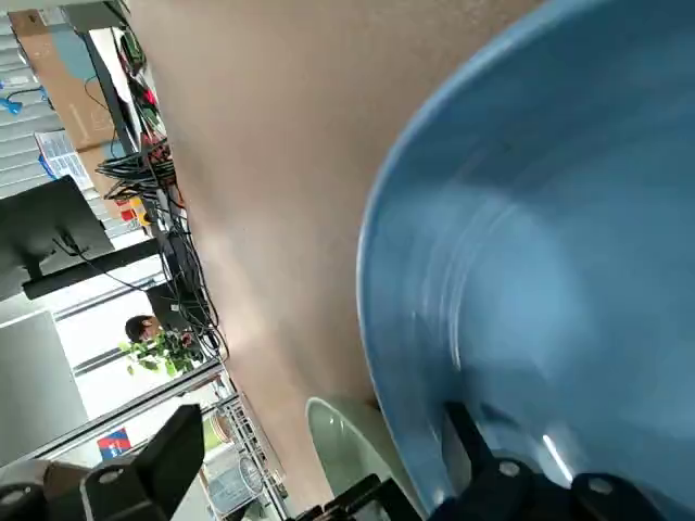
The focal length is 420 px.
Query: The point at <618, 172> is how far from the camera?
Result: ~0.080 metres
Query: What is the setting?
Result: A cluttered lab or office workspace
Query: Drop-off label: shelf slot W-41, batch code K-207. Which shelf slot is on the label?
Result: The label gives shelf slot W-41.
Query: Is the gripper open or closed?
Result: The gripper looks open, with its black fingers spread apart.
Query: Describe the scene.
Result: The view is turned on its side and shows a large, glossy blue dish close to the camera, with a pale green dish or cup partly hidden beside it. Black gripper parts appear along the bottom edge. In the background are tangled cables, a monitor, cardboard, a plant and a person with dark hair.
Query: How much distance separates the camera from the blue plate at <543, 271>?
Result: ~0.105 metres
